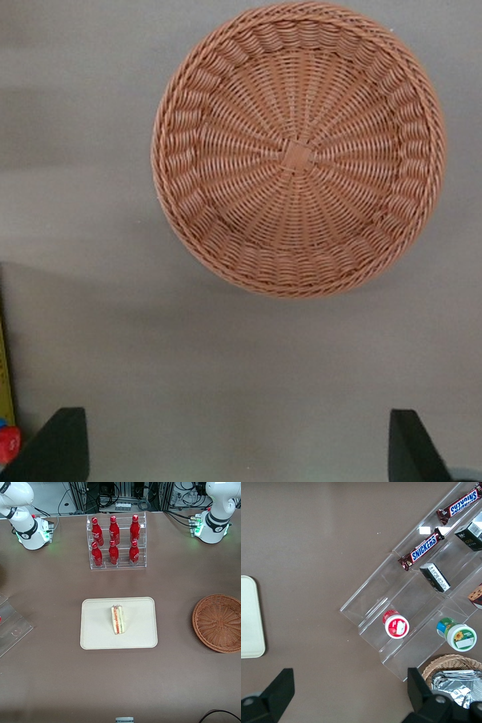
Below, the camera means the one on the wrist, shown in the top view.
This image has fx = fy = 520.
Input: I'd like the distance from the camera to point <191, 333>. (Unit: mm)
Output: 635 millimeters.
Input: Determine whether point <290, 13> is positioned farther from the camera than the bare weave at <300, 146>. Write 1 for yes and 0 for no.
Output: 0
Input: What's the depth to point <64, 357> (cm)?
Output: 66 centimeters.
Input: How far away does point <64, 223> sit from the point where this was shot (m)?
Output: 0.61 meters.
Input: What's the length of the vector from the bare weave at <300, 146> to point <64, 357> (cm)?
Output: 39 centimeters.
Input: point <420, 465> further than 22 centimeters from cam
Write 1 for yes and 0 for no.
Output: 0
